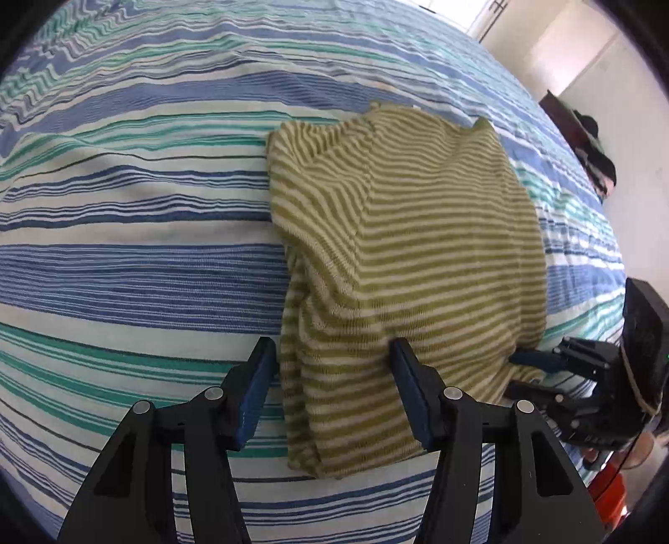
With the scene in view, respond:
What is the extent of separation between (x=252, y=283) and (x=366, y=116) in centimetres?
16.5

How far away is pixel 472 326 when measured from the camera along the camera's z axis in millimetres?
139

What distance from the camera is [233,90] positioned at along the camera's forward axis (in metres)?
0.18

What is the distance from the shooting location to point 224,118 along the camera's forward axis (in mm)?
166

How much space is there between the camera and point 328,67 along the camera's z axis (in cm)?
22.4

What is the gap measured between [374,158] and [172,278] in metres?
0.15

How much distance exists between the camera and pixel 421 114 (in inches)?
7.92

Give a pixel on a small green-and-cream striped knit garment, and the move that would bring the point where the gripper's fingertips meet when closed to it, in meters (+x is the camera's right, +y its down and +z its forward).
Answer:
(418, 234), offset (0.053, -0.060, 0.018)

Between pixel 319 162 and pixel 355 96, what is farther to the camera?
pixel 355 96

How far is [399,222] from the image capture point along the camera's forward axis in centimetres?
14.9

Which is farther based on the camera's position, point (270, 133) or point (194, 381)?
point (270, 133)

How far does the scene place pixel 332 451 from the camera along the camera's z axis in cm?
10.4

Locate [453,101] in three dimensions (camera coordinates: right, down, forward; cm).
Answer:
(17.2, -24.7, 27.1)

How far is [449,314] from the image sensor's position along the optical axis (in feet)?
0.45

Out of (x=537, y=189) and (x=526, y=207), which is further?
(x=537, y=189)

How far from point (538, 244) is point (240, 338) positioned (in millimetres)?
233

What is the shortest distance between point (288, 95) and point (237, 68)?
80mm

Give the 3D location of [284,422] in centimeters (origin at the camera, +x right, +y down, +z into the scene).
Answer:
(-2.3, 7.2, 11.3)
